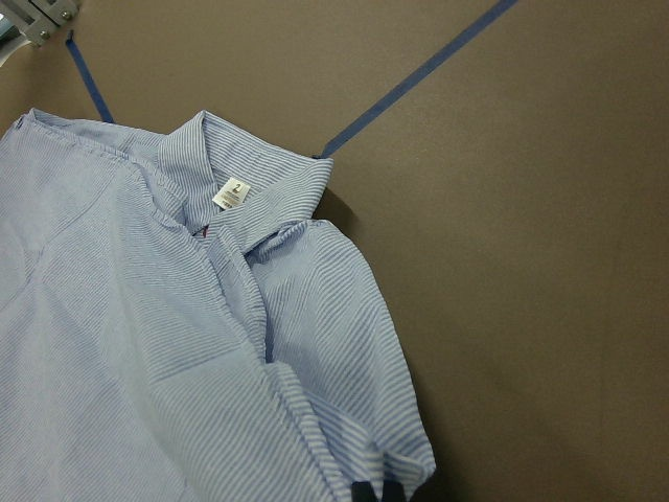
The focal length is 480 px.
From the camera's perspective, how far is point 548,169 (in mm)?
287

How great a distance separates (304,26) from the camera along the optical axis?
405mm

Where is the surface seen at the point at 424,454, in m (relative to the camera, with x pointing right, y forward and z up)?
(0.037, 0.200, -0.085)

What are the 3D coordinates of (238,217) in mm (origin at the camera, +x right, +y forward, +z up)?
(-66, 331, 22)

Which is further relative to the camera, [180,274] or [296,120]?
[296,120]

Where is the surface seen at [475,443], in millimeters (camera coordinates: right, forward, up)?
(72, 248, -100)

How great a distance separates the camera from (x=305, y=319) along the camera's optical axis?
0.884 feet

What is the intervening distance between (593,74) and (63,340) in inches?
15.50

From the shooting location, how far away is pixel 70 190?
1.366 feet

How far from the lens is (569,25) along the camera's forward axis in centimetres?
31.6

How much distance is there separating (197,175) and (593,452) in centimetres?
30.9

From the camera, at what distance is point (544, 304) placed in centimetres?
26.0

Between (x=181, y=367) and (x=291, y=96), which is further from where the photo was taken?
(x=291, y=96)

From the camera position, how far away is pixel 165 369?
248 millimetres

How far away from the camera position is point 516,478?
0.237 metres

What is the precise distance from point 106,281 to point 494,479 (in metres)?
0.277

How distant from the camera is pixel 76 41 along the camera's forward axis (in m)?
0.525

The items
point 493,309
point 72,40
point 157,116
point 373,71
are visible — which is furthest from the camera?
point 72,40

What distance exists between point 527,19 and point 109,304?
0.345 meters

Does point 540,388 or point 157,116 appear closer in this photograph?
point 540,388

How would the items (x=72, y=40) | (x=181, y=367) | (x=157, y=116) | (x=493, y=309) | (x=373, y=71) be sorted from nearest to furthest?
(x=181, y=367) < (x=493, y=309) < (x=373, y=71) < (x=157, y=116) < (x=72, y=40)

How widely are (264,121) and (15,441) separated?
288 mm
